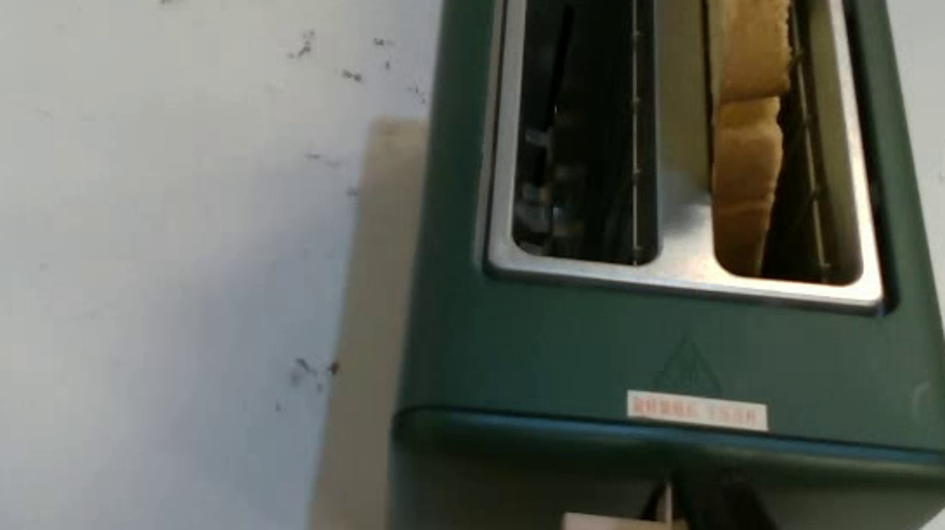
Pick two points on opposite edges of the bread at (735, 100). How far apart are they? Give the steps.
Real span ≈ 1.4 cm
Edge pixels: (713, 101), (777, 100)
Span in the image = √((777 − 713)² + (101 − 100)²) = 64 px
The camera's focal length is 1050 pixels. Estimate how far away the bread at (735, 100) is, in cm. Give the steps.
Distance = focal length × real span ÷ span in the image = 1050 × 1.4 ÷ 64 = 23.0 cm
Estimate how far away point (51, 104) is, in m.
0.43
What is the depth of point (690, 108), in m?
0.26
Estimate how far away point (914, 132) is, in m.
0.47
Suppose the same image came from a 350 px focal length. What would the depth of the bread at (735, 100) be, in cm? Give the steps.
Distance = focal length × real span ÷ span in the image = 350 × 1.4 ÷ 64 = 7.7 cm
